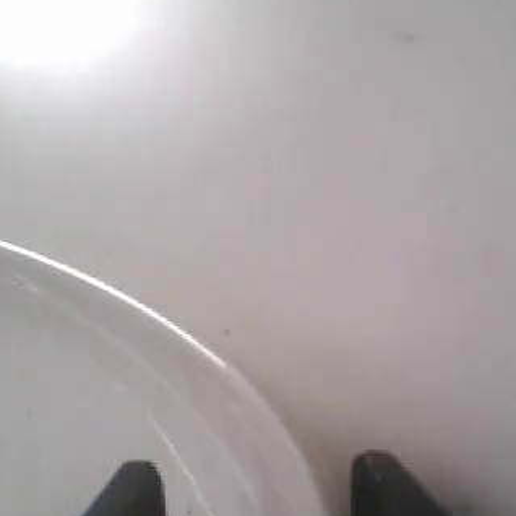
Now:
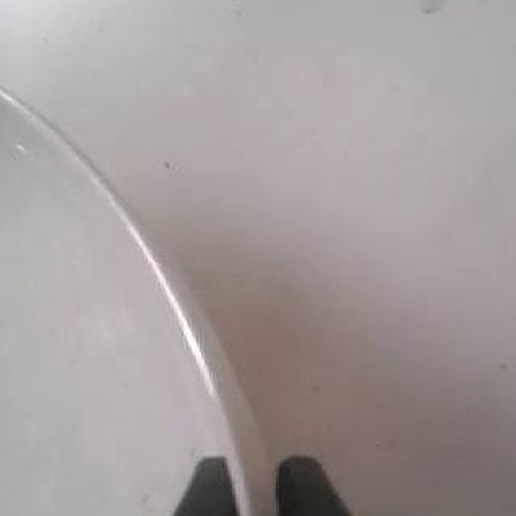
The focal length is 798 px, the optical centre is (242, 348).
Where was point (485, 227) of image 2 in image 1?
[187, 123]
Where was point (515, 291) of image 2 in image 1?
[202, 186]
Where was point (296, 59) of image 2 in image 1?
out of view
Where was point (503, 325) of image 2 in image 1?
[186, 222]
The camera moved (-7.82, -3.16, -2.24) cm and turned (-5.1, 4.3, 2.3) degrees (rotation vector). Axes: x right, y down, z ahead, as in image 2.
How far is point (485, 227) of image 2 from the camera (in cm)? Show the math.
Same point in image 1: (187, 123)
Lens distortion: small
Corrected for the turn = (187, 123) rotated by (5.1, -4.3, -2.3) degrees = (113, 46)
Disparity in x = 113 - 485 = -372 px
Pixels from centre = 113 - 242 = -129 px
Depth = (focal length * move right - pixels from centre * move ahead) / disparity = (798 * (-7.82) - (-129) * (-2.24)) / (-372) = (-6240.36 - 288.96) / (-372) = -6529.32 / (-372) = 17.6 cm
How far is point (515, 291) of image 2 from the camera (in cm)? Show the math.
Same point in image 1: (202, 186)
Lens distortion: small
Corrected for the turn = (202, 186) rotated by (5.1, -4.3, -2.3) degrees = (132, 112)
Disparity in x = 132 - 515 = -383 px
Pixels from centre = 132 - 242 = -110 px
Depth = (focal length * move right - pixels from centre * move ahead) / disparity = (798 * (-7.82) - (-110) * (-2.24)) / (-383) = (-6240.36 - 246.4) / (-383) = -6486.76 / (-383) = 16.9 cm
